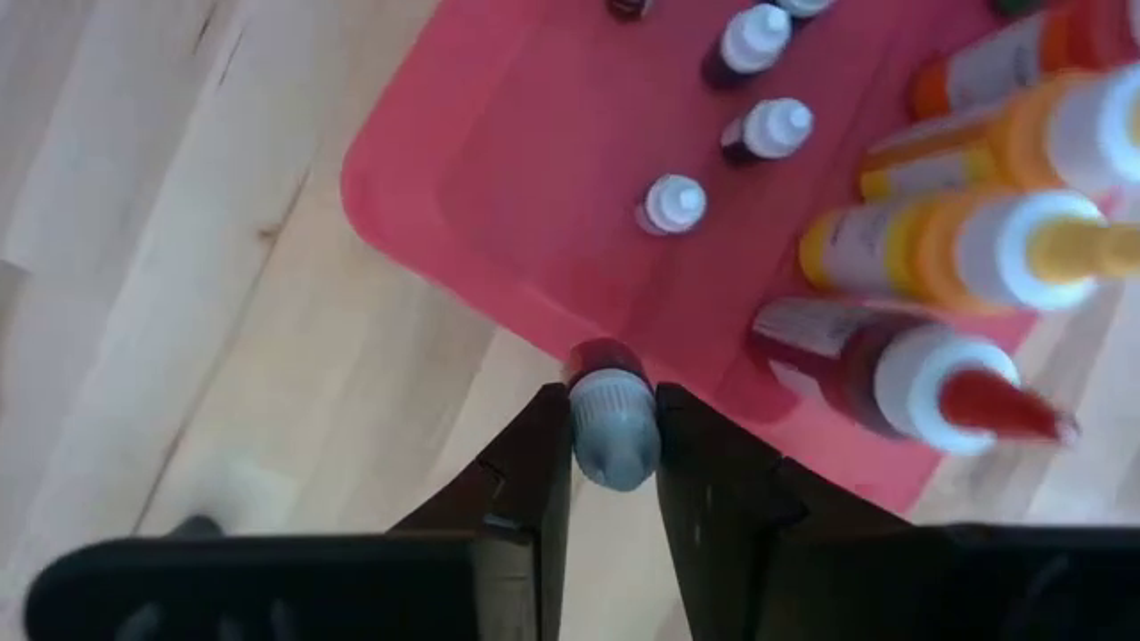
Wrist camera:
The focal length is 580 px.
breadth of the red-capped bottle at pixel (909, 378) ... 3.0 centimeters
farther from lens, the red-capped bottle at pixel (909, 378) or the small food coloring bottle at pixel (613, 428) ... the red-capped bottle
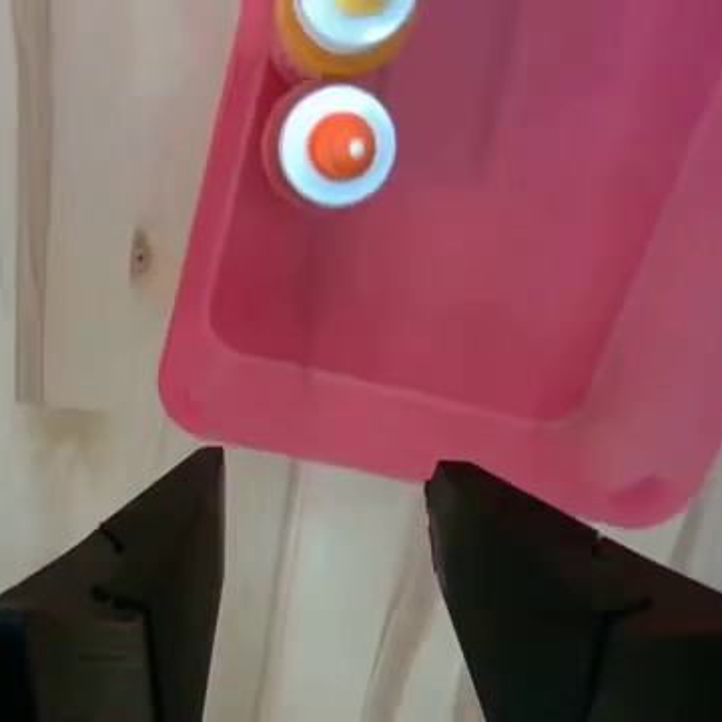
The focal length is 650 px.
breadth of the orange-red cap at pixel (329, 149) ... 1.5 centimeters
